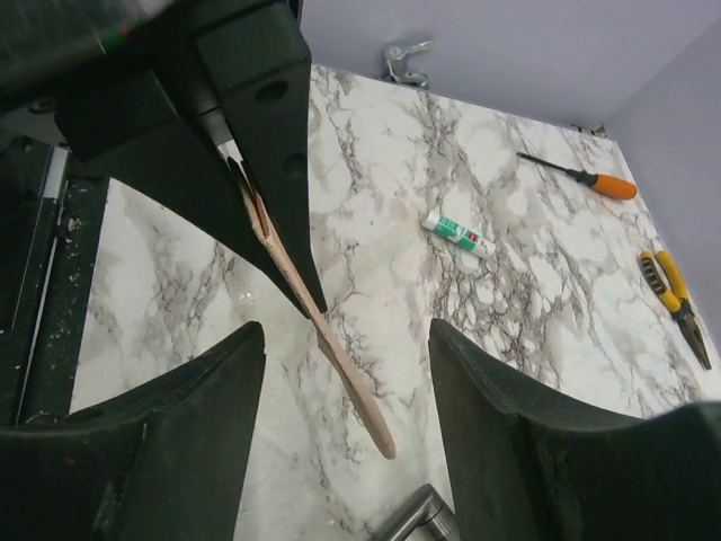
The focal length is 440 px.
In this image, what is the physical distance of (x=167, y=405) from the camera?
0.264 feet

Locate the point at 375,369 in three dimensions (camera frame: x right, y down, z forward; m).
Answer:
(0.010, 0.082, 0.380)

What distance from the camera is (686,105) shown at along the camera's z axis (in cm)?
62.7

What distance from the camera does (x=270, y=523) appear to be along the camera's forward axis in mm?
300

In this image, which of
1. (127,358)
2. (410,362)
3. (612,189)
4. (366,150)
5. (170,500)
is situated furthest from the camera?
(612,189)

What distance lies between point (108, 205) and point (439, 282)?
1.007 ft

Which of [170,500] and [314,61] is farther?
[314,61]

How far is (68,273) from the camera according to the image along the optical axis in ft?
1.084

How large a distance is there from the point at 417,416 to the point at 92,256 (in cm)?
29.1

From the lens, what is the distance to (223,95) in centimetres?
8.9

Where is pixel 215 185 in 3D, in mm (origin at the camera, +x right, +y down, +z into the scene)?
(-40, -24, 117)

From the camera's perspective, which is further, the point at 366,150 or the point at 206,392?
the point at 366,150

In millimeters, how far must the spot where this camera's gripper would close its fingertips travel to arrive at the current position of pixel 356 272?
270

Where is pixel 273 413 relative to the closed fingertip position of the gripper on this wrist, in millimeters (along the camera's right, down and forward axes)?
(-63, 86, 184)

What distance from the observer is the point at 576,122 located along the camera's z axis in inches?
29.28

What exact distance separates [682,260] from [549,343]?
315mm

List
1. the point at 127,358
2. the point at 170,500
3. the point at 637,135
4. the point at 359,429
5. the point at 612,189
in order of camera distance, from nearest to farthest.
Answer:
the point at 170,500, the point at 127,358, the point at 359,429, the point at 612,189, the point at 637,135

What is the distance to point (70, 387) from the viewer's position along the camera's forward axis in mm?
296

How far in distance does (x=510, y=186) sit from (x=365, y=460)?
38.5cm

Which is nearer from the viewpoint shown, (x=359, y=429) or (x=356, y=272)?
(x=359, y=429)

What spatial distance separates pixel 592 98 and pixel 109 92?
0.779 meters

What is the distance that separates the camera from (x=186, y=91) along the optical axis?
0.104 m

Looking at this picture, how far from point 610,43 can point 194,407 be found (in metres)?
0.730

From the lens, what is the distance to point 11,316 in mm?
299

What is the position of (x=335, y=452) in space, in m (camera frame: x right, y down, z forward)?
(-0.022, 0.137, 0.337)

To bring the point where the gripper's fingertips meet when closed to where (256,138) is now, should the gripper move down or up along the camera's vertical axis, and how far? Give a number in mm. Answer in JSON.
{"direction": "up", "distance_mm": 53}

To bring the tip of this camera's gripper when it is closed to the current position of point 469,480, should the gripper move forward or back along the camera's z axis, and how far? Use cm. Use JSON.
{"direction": "back", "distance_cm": 5.4}
